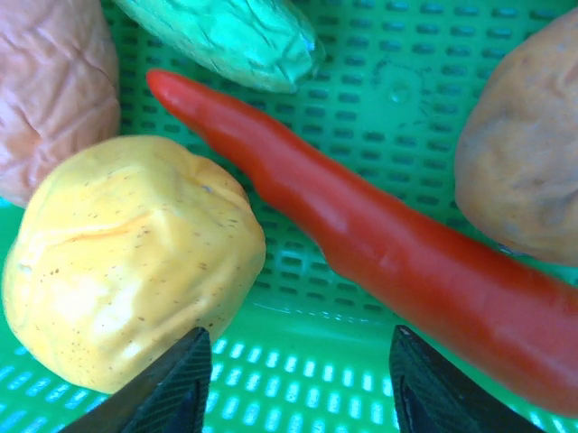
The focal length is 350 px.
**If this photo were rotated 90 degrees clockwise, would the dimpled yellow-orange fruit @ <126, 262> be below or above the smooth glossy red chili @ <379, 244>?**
above

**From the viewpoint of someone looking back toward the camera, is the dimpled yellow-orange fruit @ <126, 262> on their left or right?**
right

